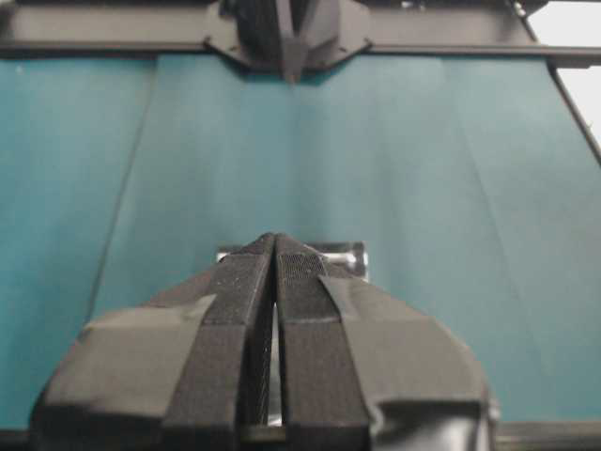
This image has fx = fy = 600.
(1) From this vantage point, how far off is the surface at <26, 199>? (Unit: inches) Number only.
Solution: 23.9
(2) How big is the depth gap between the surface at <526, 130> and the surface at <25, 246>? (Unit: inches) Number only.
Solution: 5.8
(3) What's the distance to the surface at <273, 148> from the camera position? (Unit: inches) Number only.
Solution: 26.1
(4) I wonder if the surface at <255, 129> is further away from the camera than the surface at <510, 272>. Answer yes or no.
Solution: Yes
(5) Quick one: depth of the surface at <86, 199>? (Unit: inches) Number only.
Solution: 23.9
